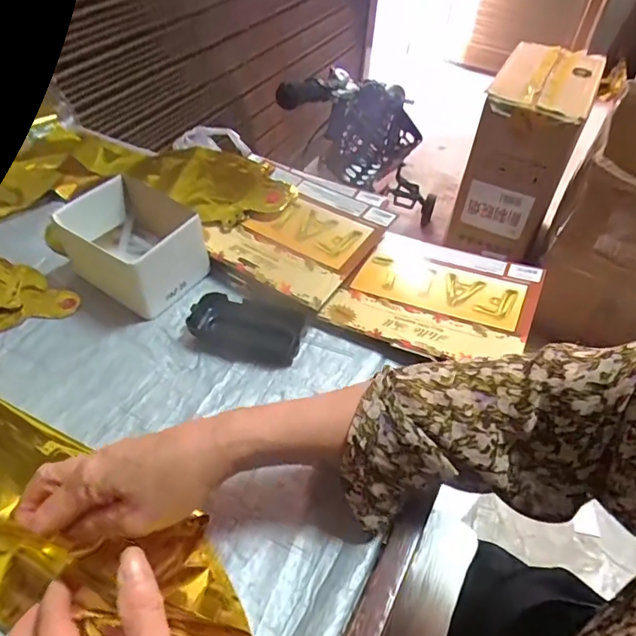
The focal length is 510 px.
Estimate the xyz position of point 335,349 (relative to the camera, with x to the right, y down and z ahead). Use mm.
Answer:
(17, 31, 495)

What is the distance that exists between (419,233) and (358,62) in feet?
2.169

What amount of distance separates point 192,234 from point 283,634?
35.4cm

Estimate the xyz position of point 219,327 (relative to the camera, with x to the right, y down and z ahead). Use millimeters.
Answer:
(-96, 9, 497)

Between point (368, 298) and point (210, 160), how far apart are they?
269 mm

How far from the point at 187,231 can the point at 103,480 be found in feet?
0.856

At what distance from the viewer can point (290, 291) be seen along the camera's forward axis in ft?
1.676

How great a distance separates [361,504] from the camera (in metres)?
0.346

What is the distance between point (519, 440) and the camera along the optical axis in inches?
12.93

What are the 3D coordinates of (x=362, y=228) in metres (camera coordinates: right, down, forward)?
(0.050, -0.100, 0.565)

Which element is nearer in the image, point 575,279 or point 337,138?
point 337,138

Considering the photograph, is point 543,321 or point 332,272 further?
point 543,321

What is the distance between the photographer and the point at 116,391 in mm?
455

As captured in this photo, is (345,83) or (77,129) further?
(345,83)

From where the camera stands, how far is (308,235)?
22.00 inches

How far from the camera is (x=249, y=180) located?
1.976ft

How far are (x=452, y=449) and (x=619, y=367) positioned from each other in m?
0.108

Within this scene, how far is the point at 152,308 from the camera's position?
50.6cm

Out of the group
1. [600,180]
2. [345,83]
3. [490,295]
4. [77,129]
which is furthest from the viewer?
[600,180]

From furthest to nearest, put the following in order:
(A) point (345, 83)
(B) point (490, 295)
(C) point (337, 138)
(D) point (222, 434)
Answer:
1. (C) point (337, 138)
2. (A) point (345, 83)
3. (B) point (490, 295)
4. (D) point (222, 434)

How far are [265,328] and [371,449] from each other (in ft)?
0.677

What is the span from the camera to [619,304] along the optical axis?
135.1cm

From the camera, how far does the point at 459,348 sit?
474mm
